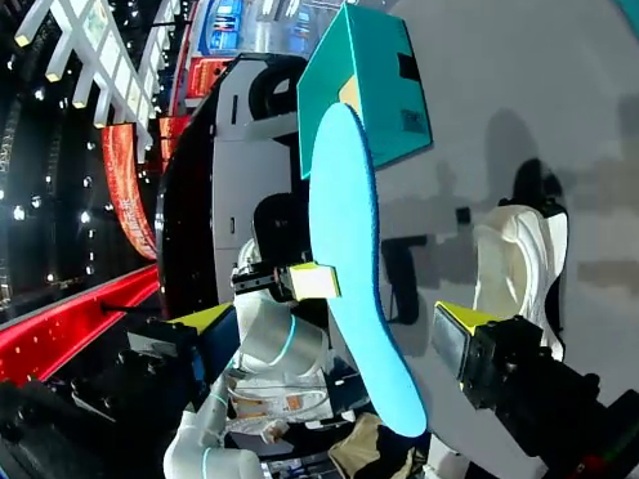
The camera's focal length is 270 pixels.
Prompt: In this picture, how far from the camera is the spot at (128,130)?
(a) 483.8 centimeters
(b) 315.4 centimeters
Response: a

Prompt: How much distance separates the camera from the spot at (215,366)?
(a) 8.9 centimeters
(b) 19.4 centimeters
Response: a

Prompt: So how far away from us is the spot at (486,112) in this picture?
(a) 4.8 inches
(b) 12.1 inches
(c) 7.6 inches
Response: b

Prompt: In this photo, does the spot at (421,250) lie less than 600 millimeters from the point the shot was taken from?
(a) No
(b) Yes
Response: b

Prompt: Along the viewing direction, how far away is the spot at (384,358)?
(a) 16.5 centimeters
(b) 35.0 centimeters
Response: a

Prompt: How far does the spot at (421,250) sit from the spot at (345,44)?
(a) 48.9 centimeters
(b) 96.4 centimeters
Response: a

